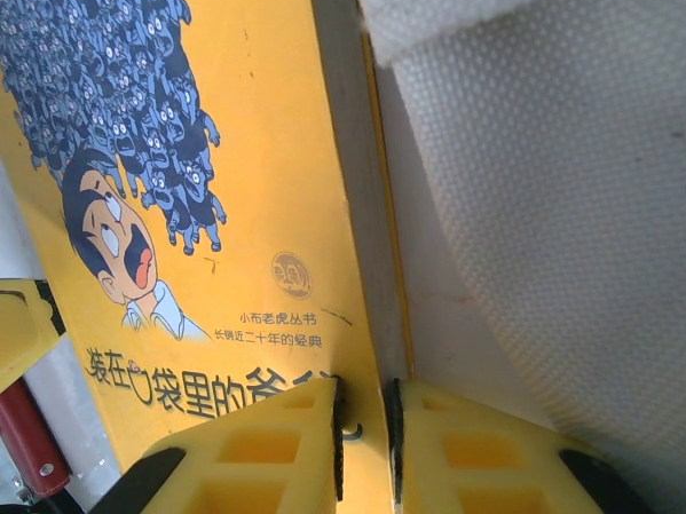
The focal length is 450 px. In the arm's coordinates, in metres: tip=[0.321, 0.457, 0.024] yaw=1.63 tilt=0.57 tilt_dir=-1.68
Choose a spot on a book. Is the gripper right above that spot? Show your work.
Book: at (189, 152)
Where the gripper would land: (370, 400)
Gap right in the image ≈ -0.039 m
Gap up in the image ≈ 0.048 m
Image right, in the arm's axes = (cos(yaw), sin(yaw)) = (cos(1.63), sin(1.63)) = (-0.059, 0.998)
Image up, in the arm's axes = (-sin(yaw), cos(yaw)) = (-0.998, -0.059)
Move = gap right × image right + gap up × image up = -0.039 × (-0.059, 0.998) + 0.048 × (-0.998, -0.059) = (-0.046, -0.042) m
Goal = tip + move = (0.321, 0.457) + (-0.046, -0.042) = (0.275, 0.415) m
Length of the move = √((-0.046)² + (-0.042)²) = 0.062 m
Lined up (within 0.02 m)? 0.062 ≥ 0.02, so no
